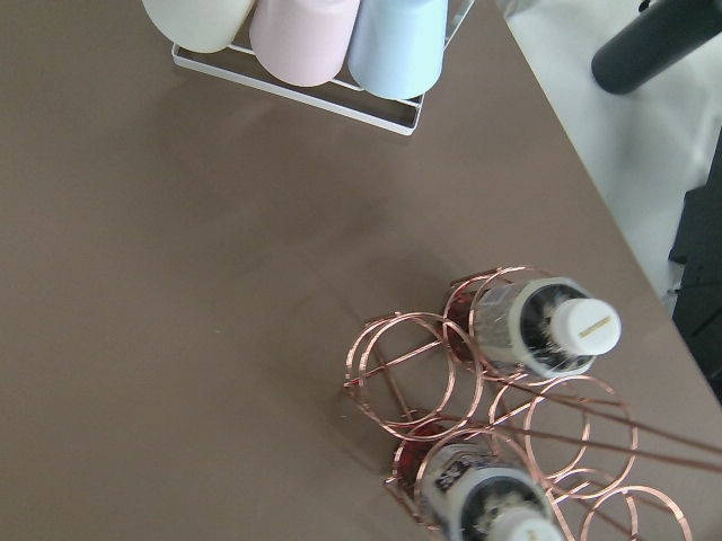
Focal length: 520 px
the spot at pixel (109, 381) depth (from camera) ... 43 cm
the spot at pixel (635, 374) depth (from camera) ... 51 cm
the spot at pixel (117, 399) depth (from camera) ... 43 cm
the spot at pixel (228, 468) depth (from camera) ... 43 cm
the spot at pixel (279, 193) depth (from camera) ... 47 cm
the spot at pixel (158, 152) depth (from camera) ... 46 cm
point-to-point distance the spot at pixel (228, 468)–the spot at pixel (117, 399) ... 11 cm
